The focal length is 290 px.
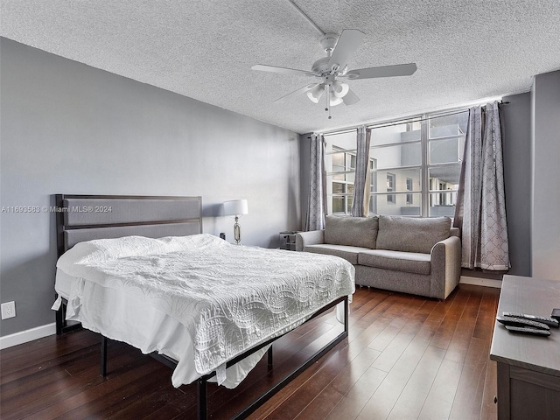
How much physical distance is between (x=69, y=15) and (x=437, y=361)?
12.0ft

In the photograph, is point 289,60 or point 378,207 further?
point 378,207

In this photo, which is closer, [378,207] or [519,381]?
[519,381]

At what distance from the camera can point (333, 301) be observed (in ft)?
7.98

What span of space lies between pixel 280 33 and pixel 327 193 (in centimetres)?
368

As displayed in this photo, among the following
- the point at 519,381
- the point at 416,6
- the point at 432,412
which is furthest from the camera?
the point at 416,6

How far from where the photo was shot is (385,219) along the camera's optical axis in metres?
4.54

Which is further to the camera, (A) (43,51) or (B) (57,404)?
(A) (43,51)

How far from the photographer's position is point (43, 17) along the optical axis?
2.15 metres

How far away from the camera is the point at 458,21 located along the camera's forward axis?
2.24 meters

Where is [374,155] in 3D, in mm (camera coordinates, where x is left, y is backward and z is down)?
(-1680, -5219, -968)

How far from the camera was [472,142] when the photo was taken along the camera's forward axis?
4.03 m

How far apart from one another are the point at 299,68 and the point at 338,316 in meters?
2.47

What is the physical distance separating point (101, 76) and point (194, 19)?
1.42m

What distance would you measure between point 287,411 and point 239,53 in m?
2.80

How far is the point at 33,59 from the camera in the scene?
2564 mm

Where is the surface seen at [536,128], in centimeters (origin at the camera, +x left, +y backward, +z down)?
(-283, -325, -90)

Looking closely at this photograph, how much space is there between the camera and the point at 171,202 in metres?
3.58

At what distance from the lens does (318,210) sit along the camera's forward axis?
5.52m

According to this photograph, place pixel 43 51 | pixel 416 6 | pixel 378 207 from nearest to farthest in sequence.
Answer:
pixel 416 6
pixel 43 51
pixel 378 207

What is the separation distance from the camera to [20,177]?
8.14 ft

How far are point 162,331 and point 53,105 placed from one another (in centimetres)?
245

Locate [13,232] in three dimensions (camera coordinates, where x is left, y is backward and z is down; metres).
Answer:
(2.22, -2.45, 0.19)
